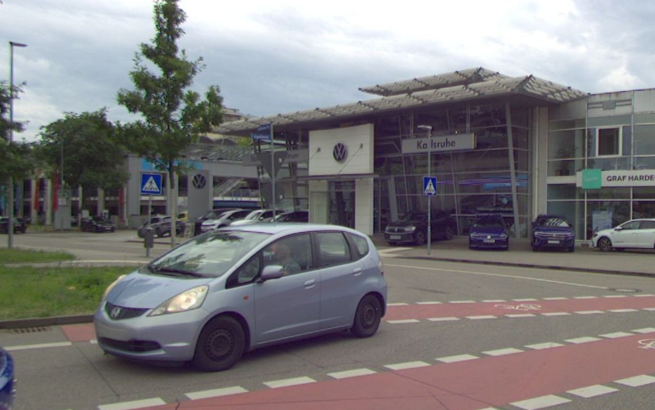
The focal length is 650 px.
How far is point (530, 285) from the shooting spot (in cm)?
1513

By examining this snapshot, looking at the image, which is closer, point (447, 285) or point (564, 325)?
point (564, 325)

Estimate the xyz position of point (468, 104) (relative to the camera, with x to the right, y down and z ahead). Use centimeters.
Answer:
(715, -486, 3241)

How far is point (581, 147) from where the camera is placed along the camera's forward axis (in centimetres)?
3208

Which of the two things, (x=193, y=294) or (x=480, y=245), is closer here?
(x=193, y=294)

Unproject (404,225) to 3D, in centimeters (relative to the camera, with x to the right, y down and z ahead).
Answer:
(376, 98, 3127)

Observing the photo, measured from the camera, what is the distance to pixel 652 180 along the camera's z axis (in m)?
28.6

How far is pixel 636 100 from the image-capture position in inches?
1154

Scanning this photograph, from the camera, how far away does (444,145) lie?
33189 millimetres

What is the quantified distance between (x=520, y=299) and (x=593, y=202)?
24583 mm

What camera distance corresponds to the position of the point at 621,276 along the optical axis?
17.7 m

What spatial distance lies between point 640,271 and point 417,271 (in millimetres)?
6845

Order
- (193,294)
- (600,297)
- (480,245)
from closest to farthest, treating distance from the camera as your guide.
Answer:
(193,294) → (600,297) → (480,245)

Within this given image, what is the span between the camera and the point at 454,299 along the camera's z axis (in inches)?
495

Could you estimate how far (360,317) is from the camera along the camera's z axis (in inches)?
336

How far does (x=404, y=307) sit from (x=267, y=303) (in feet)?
15.5

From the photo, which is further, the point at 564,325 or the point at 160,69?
the point at 160,69

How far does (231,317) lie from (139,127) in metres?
9.77

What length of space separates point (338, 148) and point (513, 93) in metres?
12.1

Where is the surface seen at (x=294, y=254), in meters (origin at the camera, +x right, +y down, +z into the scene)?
(-0.43, 0.66, 9.06)

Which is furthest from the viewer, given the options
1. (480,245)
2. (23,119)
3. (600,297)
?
(480,245)

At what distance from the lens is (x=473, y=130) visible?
39.7m

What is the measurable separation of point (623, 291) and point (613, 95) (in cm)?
1927
